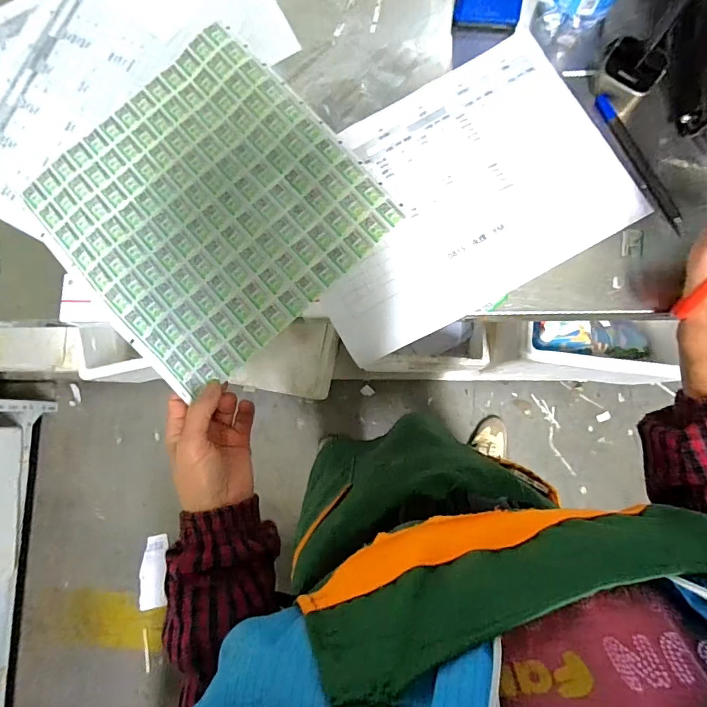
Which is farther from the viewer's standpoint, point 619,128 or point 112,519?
point 112,519

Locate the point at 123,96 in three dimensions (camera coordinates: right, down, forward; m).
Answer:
(-0.230, -0.257, 0.428)

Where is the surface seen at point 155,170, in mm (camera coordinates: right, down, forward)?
(-191, -177, 415)

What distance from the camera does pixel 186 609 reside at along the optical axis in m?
0.339

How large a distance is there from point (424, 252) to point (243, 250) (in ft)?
0.551

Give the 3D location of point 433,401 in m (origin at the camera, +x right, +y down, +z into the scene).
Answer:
(0.252, 0.149, 1.342)

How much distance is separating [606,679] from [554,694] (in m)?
0.022

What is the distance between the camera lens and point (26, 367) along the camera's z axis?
0.901 meters

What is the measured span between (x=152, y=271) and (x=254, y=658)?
0.326 meters

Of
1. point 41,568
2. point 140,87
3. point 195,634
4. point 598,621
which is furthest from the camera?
point 41,568

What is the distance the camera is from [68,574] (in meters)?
1.247

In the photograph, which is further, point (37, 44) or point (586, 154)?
point (37, 44)

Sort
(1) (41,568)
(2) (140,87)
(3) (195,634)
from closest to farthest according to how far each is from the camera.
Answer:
(3) (195,634)
(2) (140,87)
(1) (41,568)

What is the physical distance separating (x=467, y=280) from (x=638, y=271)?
5.79 inches

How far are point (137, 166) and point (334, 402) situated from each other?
3.225ft

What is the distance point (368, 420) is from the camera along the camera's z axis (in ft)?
4.336

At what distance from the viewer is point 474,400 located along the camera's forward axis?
1352 millimetres

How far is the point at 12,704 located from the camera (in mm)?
1168

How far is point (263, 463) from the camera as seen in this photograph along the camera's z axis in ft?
4.297

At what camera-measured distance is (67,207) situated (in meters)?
0.413

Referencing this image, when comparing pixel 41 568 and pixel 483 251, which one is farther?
pixel 41 568

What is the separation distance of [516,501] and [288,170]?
0.368 metres

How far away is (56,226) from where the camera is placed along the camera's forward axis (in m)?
0.413
